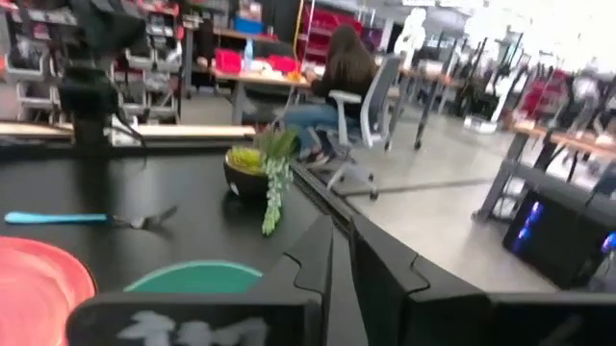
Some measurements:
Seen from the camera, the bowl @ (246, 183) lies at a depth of 0.503 m.
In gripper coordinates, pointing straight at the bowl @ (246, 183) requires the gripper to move down.
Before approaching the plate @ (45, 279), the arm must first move 0.262 m to the left and 0.141 m down.
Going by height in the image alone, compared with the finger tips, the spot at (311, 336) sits lower.
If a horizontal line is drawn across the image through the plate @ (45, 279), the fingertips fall above it.
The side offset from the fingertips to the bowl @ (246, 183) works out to 0.112 m to the left.
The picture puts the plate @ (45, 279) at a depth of 0.293 m.
